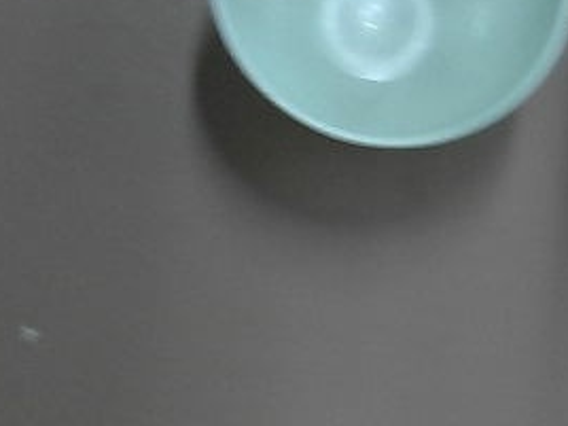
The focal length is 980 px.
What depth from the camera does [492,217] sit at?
0.408m

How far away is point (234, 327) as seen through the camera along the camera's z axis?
0.398m

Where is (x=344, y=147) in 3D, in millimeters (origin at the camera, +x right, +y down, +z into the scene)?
(25, -27, 410)

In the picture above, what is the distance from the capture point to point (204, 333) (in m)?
0.397

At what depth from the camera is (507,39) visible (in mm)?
388

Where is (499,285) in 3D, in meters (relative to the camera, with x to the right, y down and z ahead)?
(0.090, 0.030, 0.404)

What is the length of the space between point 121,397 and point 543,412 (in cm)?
17.3

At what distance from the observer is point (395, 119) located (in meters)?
0.390

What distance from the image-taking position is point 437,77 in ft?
1.315

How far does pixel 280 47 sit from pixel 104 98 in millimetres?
76

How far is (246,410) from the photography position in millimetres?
393

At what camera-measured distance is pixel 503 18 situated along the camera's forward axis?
1.292ft

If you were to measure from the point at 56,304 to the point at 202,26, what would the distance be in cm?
12.8

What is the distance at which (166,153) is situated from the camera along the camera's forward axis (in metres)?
0.407

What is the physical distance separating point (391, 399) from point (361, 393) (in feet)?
0.041

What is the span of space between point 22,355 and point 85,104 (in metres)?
0.104

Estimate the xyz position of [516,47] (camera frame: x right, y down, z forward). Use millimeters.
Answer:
(90, -64, 382)

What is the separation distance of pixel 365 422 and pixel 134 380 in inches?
3.73
